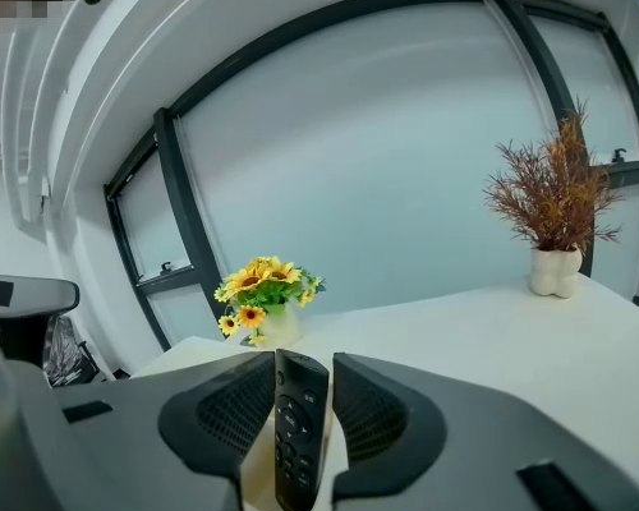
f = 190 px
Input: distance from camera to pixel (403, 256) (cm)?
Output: About 68.3 cm
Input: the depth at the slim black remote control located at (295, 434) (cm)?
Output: About 10.1 cm
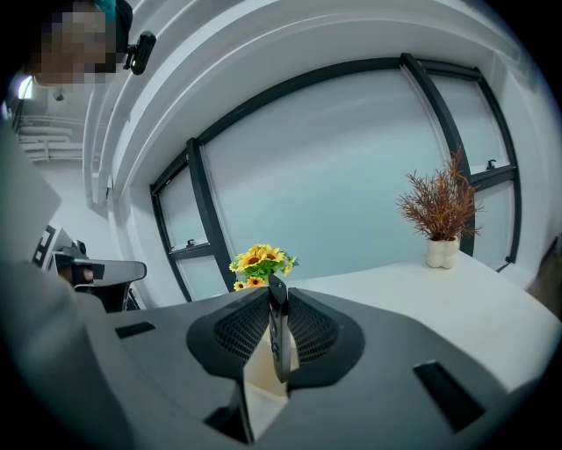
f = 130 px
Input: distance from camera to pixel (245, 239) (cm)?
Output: About 92.4 cm
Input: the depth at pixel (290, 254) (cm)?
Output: About 82.9 cm
